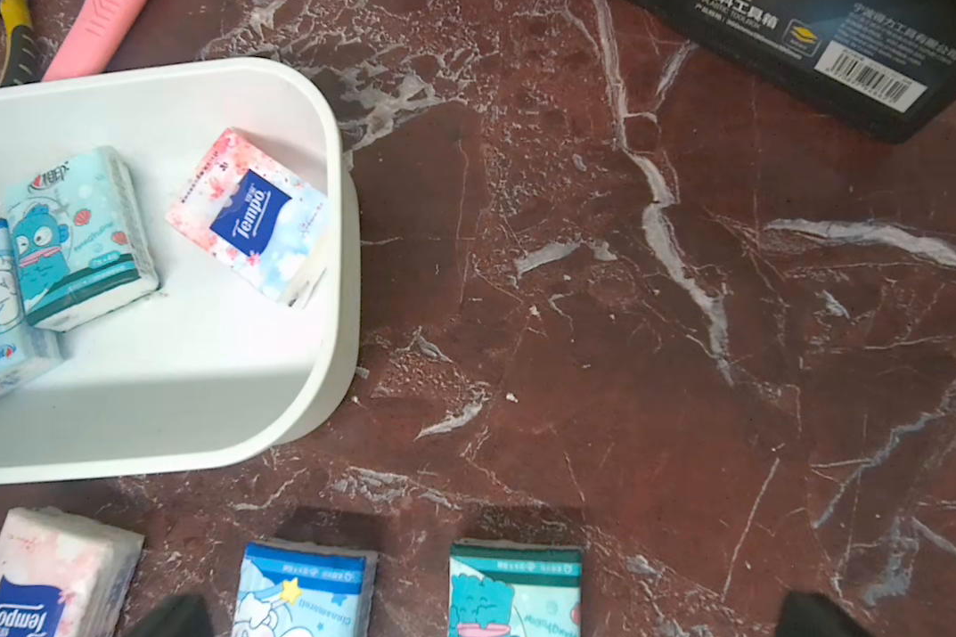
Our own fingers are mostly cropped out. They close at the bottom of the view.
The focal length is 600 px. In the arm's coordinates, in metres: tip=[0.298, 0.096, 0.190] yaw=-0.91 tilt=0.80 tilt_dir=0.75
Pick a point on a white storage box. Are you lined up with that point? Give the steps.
White storage box: at (199, 376)
Spot straight below the gripper: (528, 554)
Gap right in the image ≈ -0.162 m
Gap up in the image ≈ 0.072 m
Image right, in the arm's axes = (cos(yaw), sin(yaw)) = (cos(-0.91), sin(-0.91)) = (0.614, -0.790)
Image up, in the arm's axes = (-sin(yaw), cos(yaw)) = (0.790, 0.614)
Move = gap right × image right + gap up × image up = -0.162 × (0.614, -0.790) + 0.072 × (0.790, 0.614) = (-0.043, 0.172) m
Target = tip + move = (0.298, 0.096) + (-0.043, 0.172) = (0.255, 0.268) m
Length of the move = √((-0.043)² + 0.172²) = 0.177 m
Lined up (within 0.02 m)? 0.177 ≥ 0.02, so no
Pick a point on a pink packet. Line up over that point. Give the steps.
Pink packet: at (51, 595)
Spot straight below the gripper: (528, 554)
Gap right in the image ≈ -0.200 m
Gap up in the image ≈ -0.017 m
Image right, in the arm's axes = (cos(yaw), sin(yaw)) = (cos(-0.91), sin(-0.91)) = (0.614, -0.790)
Image up, in the arm's axes = (-sin(yaw), cos(yaw)) = (0.790, 0.614)
Move = gap right × image right + gap up × image up = -0.200 × (0.614, -0.790) + (-0.017) × (0.790, 0.614) = (-0.136, 0.148) m
Target = tip + move = (0.298, 0.096) + (-0.136, 0.148) = (0.162, 0.244) m
Length of the move = √((-0.136)² + 0.148²) = 0.201 m
Lined up already (within 0.02 m)? 0.201 ≥ 0.02, so no
